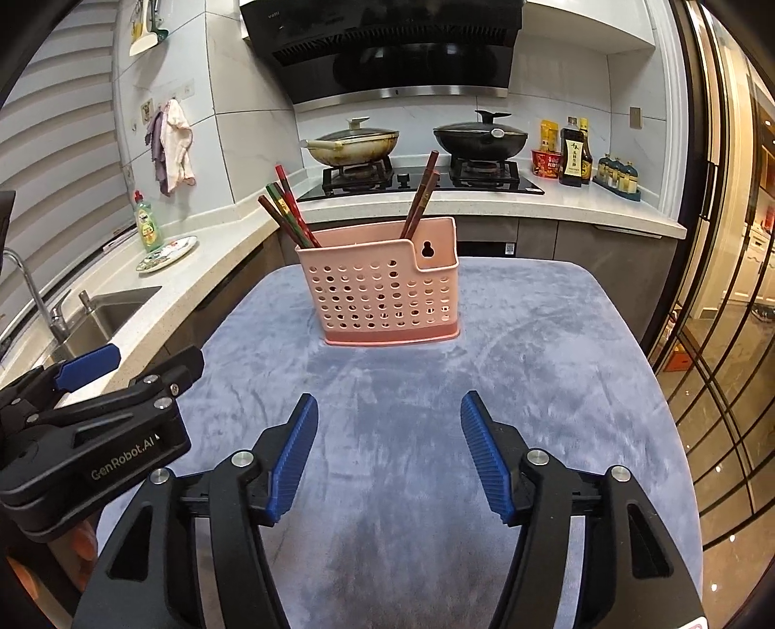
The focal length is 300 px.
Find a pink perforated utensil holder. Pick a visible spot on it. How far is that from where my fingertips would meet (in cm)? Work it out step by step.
Where the fingertips would meet: at (392, 407), depth ≈ 12.9 cm
Pink perforated utensil holder: at (380, 289), depth ≈ 34.8 cm
Forward = object depth - fingertip depth = 34.8 - 12.9 = 21.9 cm
Right of the fingertips ≈ -1.1 cm
Down from the fingertips ≈ -7.8 cm
Total distance = sqrt(forward^2 + right^2 + down^2) = sqrt(21.9^2 + (-1.1)^2 + (-7.8)^2) = 23.3 cm
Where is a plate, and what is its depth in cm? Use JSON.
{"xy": [173, 249], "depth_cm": 65.6}
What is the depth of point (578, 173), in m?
0.832
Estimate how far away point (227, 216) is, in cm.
79.5
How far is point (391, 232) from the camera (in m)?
0.364
